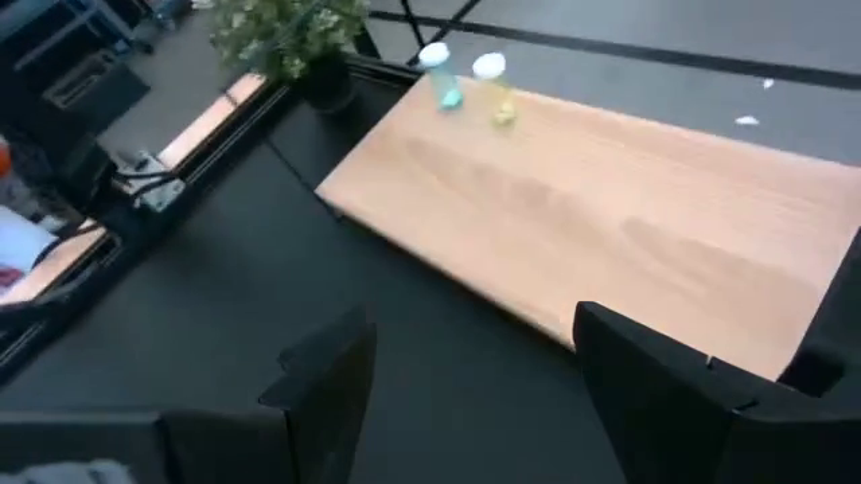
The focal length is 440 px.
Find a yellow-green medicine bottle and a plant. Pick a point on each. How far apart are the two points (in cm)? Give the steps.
Yellow-green medicine bottle: at (489, 66), depth ≈ 37.2 cm
Plant: at (256, 22), depth ≈ 44.3 cm
Gap across the image ≈ 24.2 cm
Depth gap = 44.3 - 37.2 = 7.1 cm
Total distance = sqrt(gap across the image^2 + depth gap^2) = sqrt(24.2^2 + 7.1^2) = 25.2 cm
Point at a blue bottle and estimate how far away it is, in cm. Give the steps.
Pixel: (435, 54)
Edges: (429, 44), (456, 107)
Size in pixels = sqrt((456 - 429)^2 + (107 - 44)^2) = 69 px
Physical size ≈ 6.5 cm
Depth = focal length * physical size / size in pixels = 440 * 6.5 / 69 = 41.4 cm
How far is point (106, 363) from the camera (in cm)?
48.3
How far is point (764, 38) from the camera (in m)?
1.504
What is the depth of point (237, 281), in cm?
48.2
